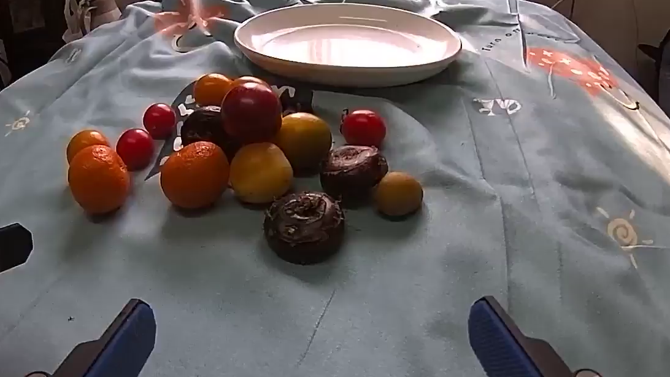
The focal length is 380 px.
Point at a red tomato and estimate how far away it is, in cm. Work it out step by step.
Location: (361, 126)
Edges: (340, 125), (386, 129)
Span in pixels = √((386 − 340)² + (129 − 125)²) = 46 px
Physical span ≈ 3.3 cm
Distance from the camera = focal length × physical span ÷ span in pixels = 380 × 3.3 ÷ 46 = 27.3 cm
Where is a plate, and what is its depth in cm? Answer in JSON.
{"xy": [319, 43], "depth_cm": 42.9}
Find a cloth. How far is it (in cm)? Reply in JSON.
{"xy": [569, 201], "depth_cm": 20.7}
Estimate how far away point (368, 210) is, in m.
0.22
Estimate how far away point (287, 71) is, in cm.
32.6
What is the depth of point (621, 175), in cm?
22.3
